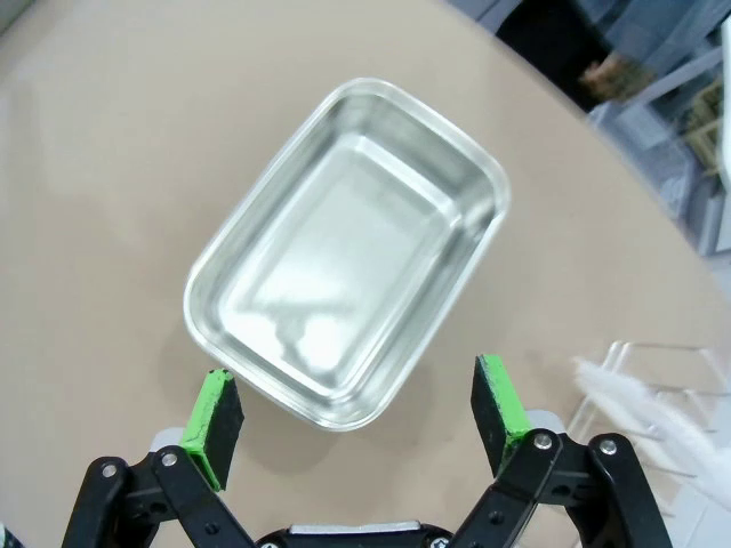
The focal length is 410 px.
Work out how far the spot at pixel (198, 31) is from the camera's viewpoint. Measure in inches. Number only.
11.7
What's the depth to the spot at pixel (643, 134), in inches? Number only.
60.0
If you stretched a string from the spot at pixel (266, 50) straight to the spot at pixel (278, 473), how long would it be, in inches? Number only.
12.9
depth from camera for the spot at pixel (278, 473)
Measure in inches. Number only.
10.0
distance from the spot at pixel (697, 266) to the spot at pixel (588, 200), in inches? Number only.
7.0
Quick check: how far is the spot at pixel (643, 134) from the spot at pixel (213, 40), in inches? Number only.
75.0
